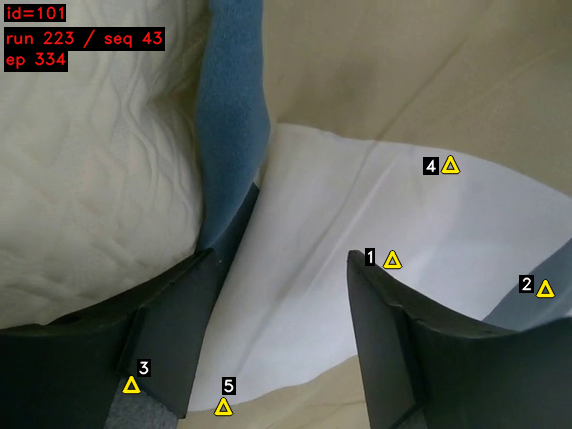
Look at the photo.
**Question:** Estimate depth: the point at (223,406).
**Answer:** Along the camera's viewing axis, the point at (223,406) is 17.6 cm out.

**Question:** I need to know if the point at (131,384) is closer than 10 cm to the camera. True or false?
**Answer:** true

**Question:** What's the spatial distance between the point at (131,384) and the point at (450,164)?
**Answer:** A string stretched from the point at (131,384) to the point at (450,164) would measure 16.9 cm.

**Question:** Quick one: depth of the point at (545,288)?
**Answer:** The z-distance from the camera to the point at (545,288) is 21.7 cm.

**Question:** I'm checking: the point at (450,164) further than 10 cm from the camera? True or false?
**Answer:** true

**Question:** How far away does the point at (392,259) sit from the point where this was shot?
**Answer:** The depth of the point at (392,259) is 18.6 cm.

